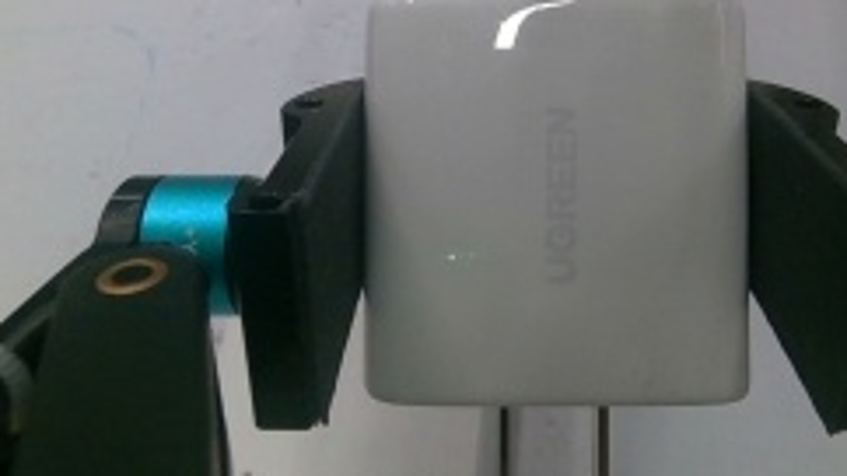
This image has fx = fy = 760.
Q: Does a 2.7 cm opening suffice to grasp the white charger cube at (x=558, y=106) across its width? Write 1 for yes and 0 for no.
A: 0
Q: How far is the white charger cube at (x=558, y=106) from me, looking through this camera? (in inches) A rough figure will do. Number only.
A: 4
